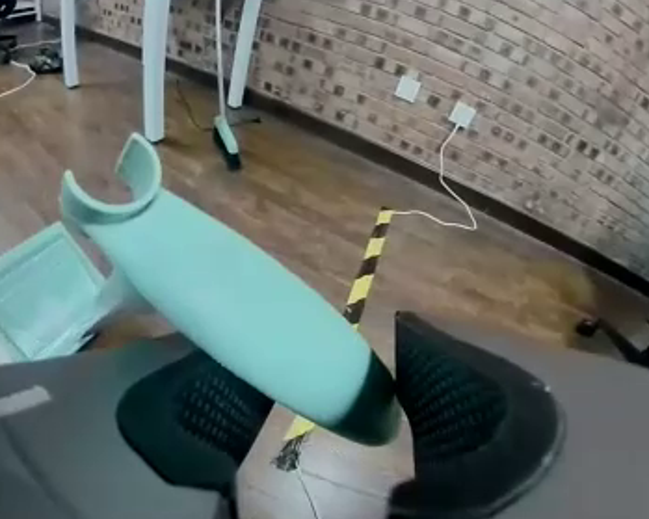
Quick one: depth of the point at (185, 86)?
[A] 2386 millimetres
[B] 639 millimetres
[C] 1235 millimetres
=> [C] 1235 millimetres
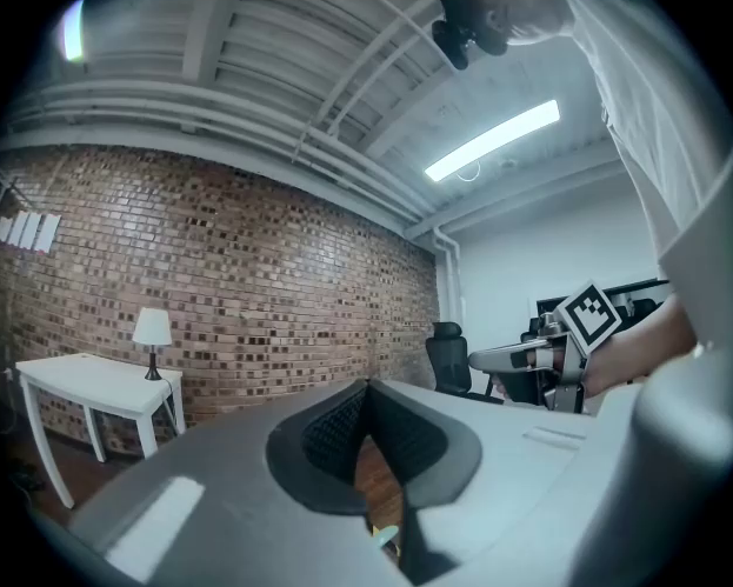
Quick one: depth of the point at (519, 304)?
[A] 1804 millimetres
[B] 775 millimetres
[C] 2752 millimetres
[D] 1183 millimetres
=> [A] 1804 millimetres
